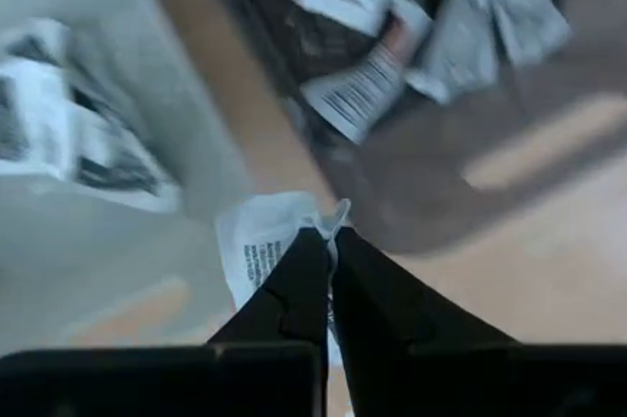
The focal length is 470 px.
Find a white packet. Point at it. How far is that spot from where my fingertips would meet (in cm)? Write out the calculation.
Where the fingertips would meet: pixel (323, 244), depth ≈ 11.0 cm
White packet: pixel (351, 95), depth ≈ 19.3 cm
Forward = object depth - fingertip depth = 19.3 - 11.0 = 8.3 cm
Right of the fingertips ≈ 1.9 cm
Down from the fingertips ≈ -4.7 cm
Distance = sqrt(forward^2 + right^2 + down^2) = sqrt(8.3^2 + 1.9^2 + (-4.7)^2) = 9.7 cm
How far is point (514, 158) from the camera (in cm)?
22.0
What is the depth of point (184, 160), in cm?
20.2
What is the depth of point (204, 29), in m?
0.184
